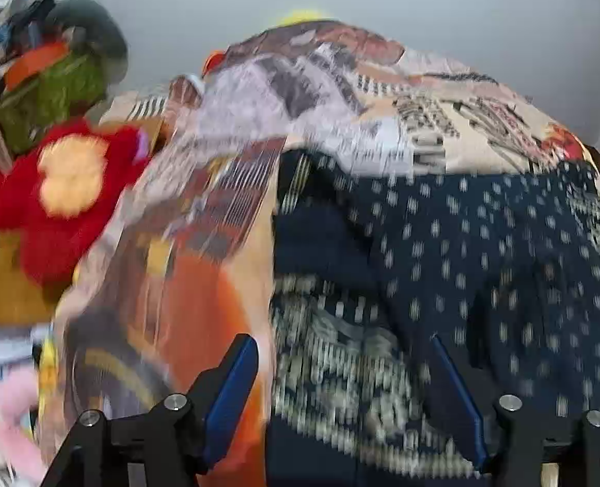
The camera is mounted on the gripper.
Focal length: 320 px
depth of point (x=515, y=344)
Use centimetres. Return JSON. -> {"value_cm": 17.6}
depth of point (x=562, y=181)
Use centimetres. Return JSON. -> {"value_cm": 30.9}
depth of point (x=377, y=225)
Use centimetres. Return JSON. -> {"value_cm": 29.9}
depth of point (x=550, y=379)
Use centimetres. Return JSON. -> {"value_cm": 14.7}
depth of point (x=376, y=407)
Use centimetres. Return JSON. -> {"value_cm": 21.2}
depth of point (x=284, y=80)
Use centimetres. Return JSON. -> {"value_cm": 50.3}
